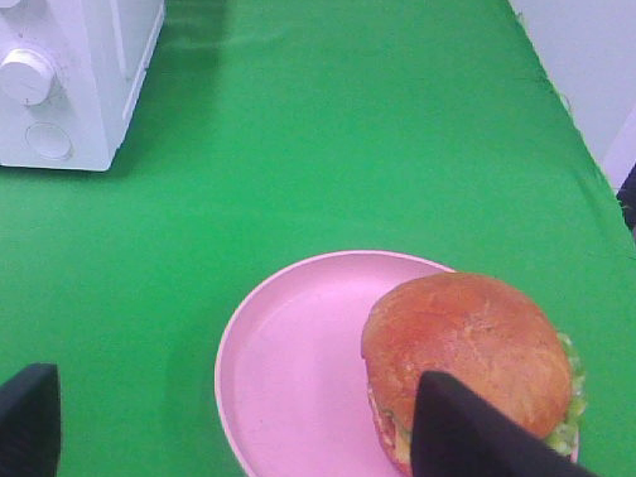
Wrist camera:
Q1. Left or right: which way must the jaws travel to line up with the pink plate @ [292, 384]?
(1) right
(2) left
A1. 1

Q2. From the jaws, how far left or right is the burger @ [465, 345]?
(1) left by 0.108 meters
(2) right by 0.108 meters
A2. 2

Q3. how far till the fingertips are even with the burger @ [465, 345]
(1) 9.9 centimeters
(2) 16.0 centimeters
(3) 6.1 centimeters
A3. 2

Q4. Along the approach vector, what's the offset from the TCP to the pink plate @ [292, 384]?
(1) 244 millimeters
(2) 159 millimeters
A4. 1

